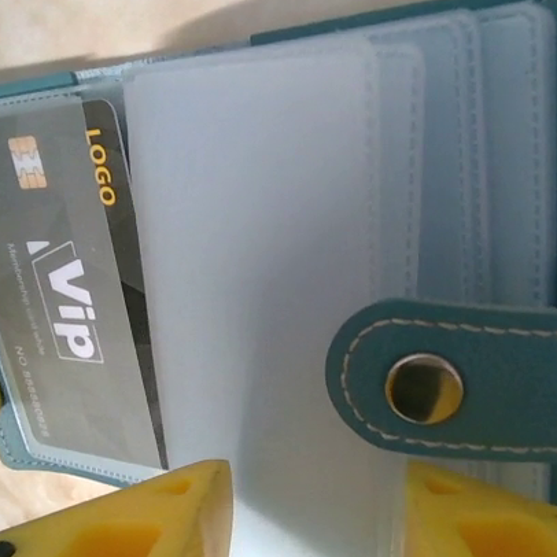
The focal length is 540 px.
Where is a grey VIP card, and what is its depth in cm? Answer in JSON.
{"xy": [36, 187], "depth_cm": 11.7}
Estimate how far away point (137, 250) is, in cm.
10.9
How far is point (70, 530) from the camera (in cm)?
6.7
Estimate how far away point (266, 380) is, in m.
0.092
